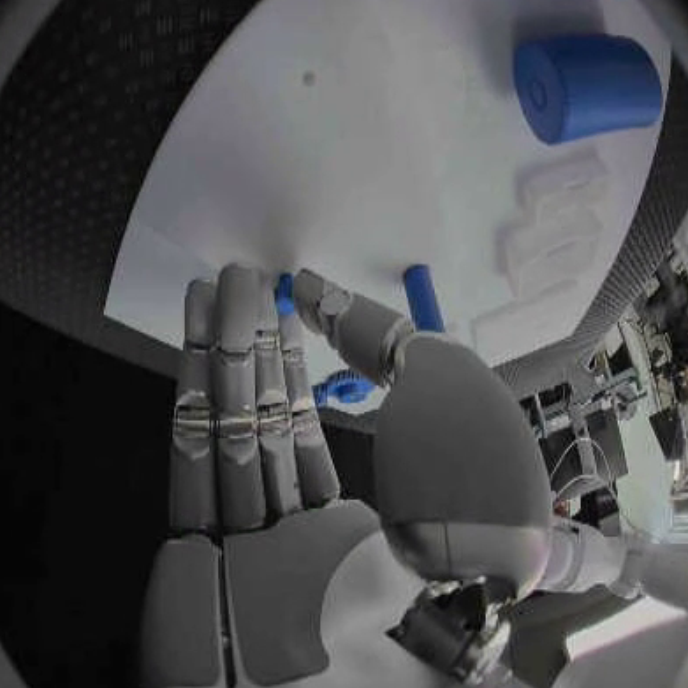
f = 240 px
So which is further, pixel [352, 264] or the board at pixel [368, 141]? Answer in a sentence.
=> Comparing how far pixel [352, 264] and the board at pixel [368, 141] are from the camera, the farther is pixel [352, 264].
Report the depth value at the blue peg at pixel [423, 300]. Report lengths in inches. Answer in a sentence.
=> Seen from the camera, the blue peg at pixel [423, 300] lies at a depth of 4.9 inches.
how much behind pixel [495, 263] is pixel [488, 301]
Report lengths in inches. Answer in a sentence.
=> The difference in camera distance, pixel [488, 301] minus pixel [495, 263], is 1.4 inches.
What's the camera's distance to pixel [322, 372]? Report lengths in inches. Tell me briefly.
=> The range from the camera to pixel [322, 372] is 10.2 inches.
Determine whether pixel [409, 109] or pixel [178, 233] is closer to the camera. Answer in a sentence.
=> Comparing how far pixel [409, 109] and pixel [178, 233] are from the camera, the nearer is pixel [409, 109].
